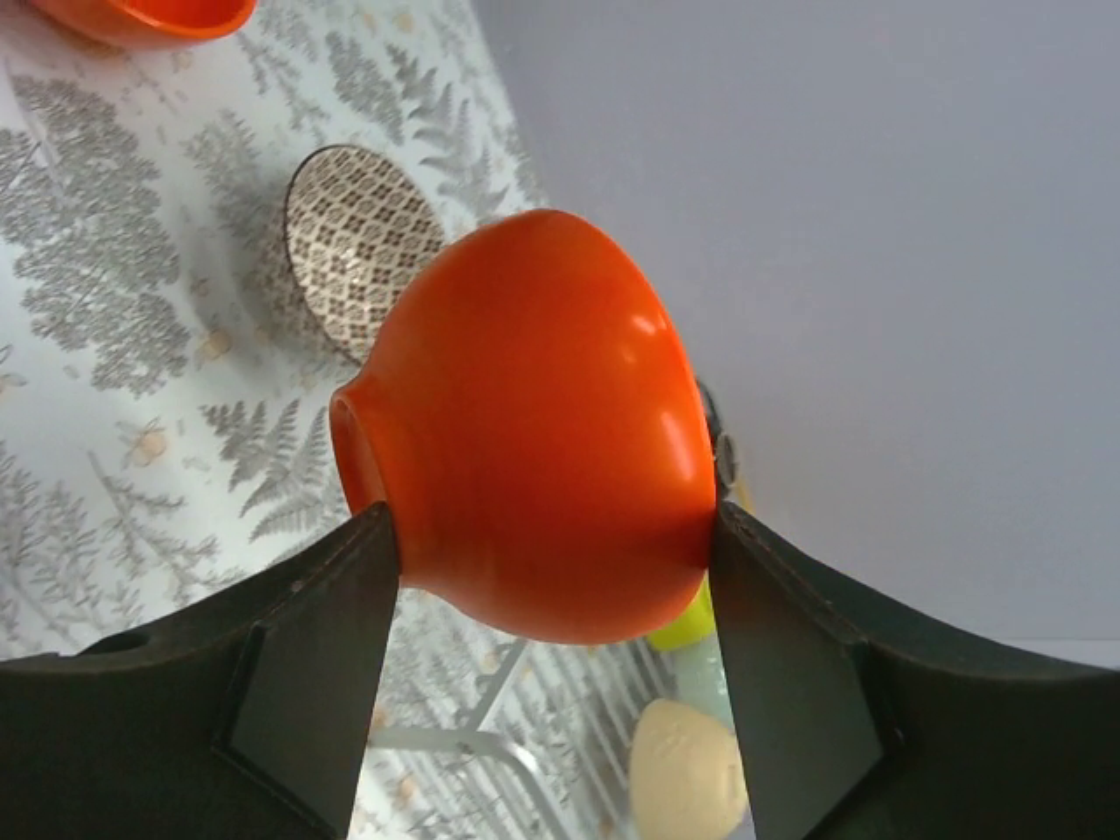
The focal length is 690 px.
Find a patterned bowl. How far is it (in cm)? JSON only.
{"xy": [359, 228], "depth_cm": 37.7}
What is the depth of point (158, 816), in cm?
6.3
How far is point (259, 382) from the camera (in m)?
0.337
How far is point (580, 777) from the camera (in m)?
0.517
